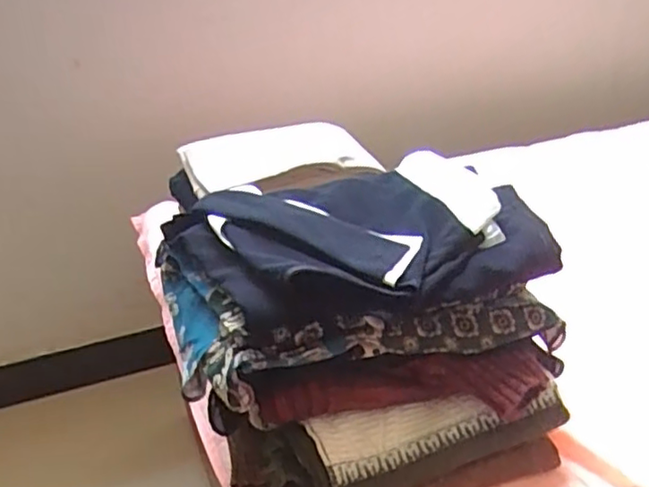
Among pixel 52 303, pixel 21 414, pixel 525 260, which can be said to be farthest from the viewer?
pixel 21 414

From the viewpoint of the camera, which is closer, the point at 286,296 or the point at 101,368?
the point at 286,296

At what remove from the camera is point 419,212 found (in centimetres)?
55.8

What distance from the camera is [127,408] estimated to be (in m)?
1.36

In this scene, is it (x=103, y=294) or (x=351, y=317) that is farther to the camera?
(x=103, y=294)

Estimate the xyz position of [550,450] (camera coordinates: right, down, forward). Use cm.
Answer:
(19.7, 18.1, 55.5)

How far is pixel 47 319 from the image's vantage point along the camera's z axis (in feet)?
4.10

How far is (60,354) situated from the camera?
1.33m

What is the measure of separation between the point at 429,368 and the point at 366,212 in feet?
0.49

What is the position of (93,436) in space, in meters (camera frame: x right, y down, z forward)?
(-0.486, 0.406, 1.336)

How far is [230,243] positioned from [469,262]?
0.19 metres

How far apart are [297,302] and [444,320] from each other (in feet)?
0.42

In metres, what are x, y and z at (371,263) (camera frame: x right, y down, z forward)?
(0.036, 0.015, 0.487)

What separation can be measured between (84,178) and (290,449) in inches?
22.13

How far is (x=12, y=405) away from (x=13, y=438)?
0.07 meters

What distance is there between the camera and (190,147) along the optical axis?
0.76m

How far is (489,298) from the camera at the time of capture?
0.52 m

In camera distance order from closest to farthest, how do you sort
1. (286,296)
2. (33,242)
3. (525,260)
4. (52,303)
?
(286,296) → (525,260) → (33,242) → (52,303)

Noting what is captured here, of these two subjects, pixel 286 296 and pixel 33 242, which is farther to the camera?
pixel 33 242

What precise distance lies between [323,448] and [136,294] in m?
0.85

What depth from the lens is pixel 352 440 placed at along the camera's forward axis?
49.9 centimetres

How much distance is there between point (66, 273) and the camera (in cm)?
115.6

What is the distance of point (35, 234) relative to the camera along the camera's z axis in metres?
1.06
